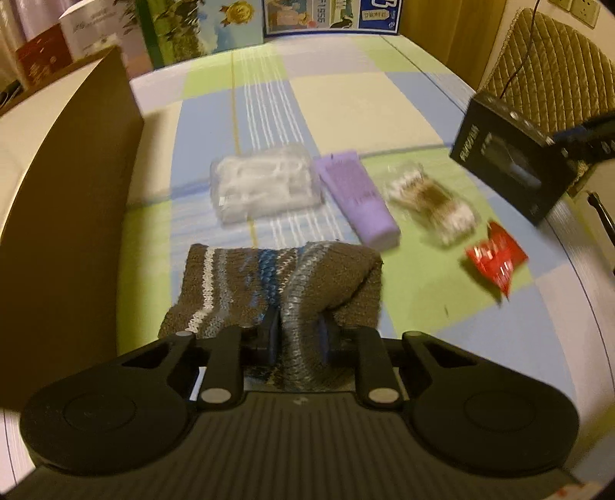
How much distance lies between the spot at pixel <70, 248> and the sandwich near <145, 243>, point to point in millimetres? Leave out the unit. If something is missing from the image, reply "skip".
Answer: skip
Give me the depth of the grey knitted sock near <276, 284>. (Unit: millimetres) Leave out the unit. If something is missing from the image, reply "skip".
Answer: 142
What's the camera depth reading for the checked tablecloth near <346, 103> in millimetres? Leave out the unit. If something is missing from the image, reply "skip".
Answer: 312
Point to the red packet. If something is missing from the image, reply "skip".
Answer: <496, 259>
